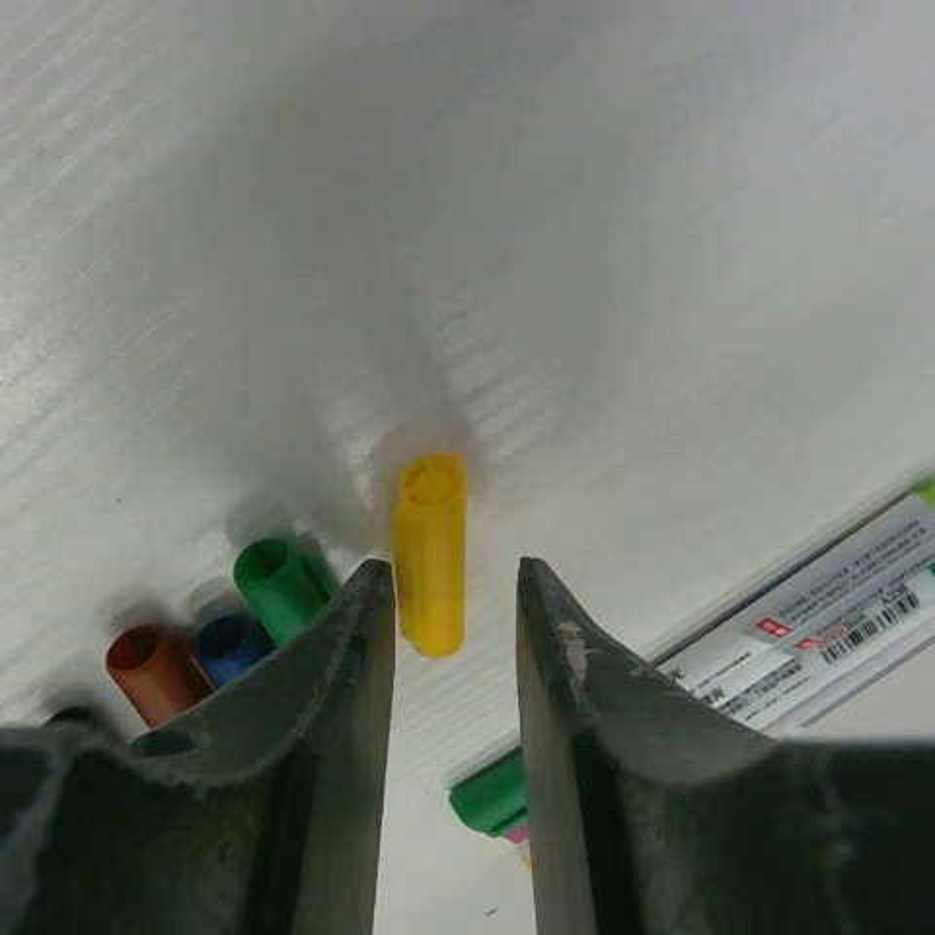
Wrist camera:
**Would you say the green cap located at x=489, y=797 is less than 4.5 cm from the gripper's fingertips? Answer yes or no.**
No

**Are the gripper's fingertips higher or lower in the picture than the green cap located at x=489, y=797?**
Higher

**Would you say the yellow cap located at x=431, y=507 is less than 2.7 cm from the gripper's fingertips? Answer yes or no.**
Yes

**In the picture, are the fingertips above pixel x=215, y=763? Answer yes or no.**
Yes

